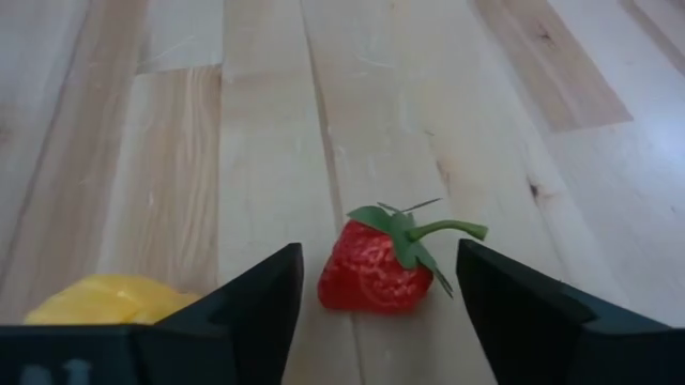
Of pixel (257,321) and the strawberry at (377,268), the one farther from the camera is the strawberry at (377,268).
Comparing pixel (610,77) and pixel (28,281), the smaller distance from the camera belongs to pixel (28,281).
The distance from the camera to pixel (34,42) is 19cm.
